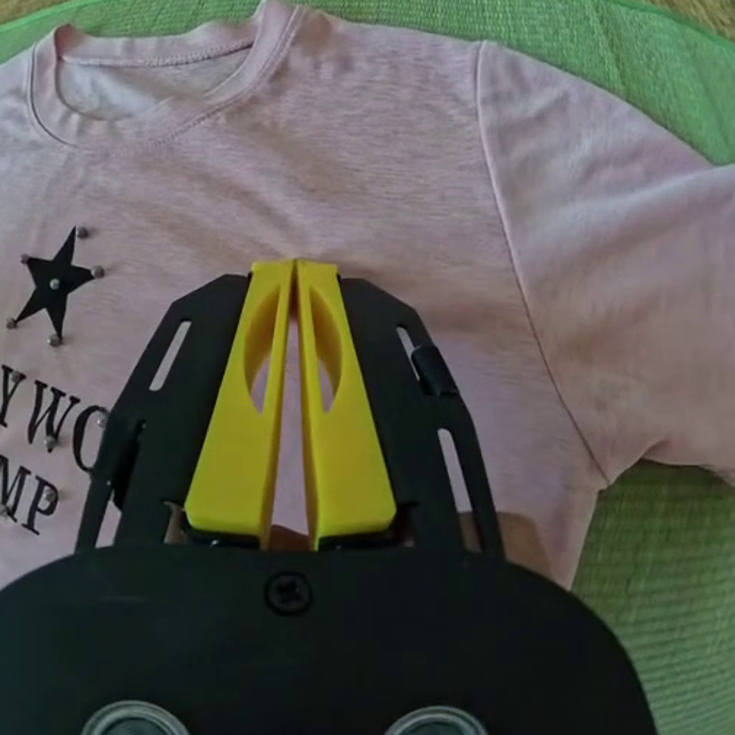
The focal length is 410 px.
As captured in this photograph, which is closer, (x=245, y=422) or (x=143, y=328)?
(x=245, y=422)

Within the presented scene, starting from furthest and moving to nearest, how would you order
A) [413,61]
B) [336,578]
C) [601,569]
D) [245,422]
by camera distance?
[413,61], [601,569], [245,422], [336,578]

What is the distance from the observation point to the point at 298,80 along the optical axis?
0.729 feet

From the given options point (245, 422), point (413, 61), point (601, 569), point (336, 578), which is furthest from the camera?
point (413, 61)

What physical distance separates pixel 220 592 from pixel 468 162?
0.232 meters

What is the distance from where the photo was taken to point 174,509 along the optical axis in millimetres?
62

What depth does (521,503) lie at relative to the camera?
0.622 feet

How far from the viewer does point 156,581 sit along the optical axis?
4.8cm

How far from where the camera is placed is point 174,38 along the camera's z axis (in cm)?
23.3

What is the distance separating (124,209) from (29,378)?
12.9cm

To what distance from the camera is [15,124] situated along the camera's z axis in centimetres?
23.1

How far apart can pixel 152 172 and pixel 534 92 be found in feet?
0.840

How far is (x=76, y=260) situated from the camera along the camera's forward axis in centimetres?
21.5

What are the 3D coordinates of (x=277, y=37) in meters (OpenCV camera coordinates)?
(-0.055, -0.226, 0.217)

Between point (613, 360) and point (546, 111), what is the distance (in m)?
0.152

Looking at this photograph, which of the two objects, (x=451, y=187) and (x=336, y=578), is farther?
(x=451, y=187)

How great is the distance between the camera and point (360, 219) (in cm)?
21.0

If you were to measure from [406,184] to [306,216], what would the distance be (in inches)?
2.31

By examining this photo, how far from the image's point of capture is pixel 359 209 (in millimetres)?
211

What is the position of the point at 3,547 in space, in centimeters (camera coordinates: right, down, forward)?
(-22.6, 13.5, 19.1)

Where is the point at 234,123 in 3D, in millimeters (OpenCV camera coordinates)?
(-83, -155, 221)

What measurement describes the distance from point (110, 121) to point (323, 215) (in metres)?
0.193
